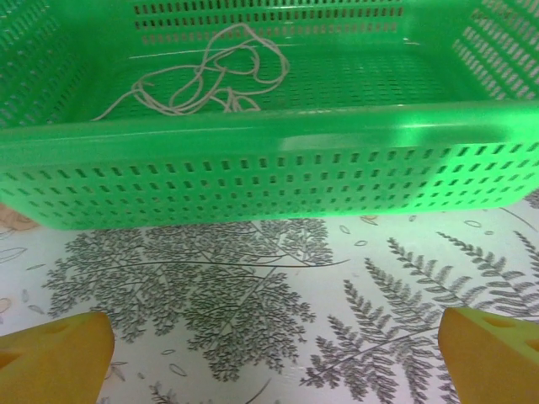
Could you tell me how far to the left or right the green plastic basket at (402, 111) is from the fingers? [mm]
Right by 40 mm.
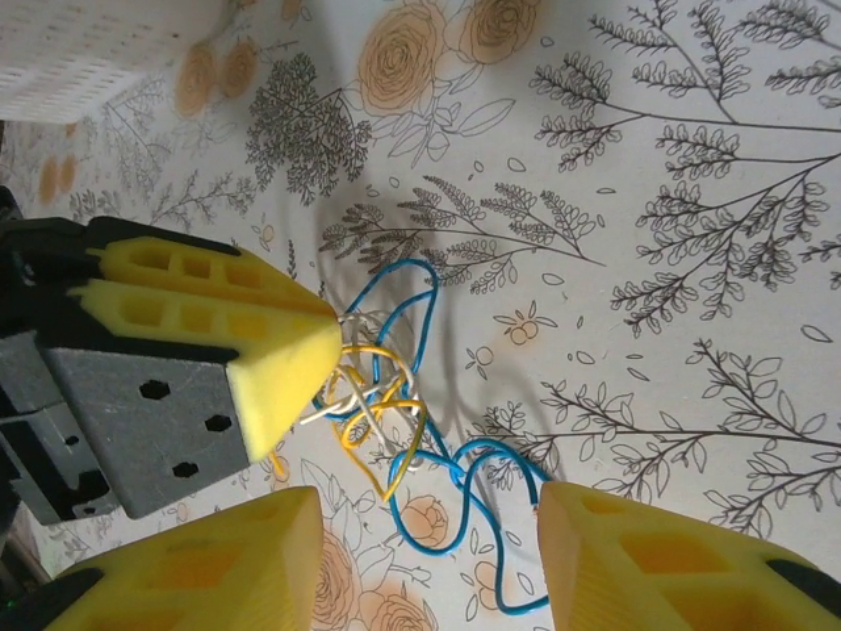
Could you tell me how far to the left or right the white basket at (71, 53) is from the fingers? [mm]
Left by 171 mm.
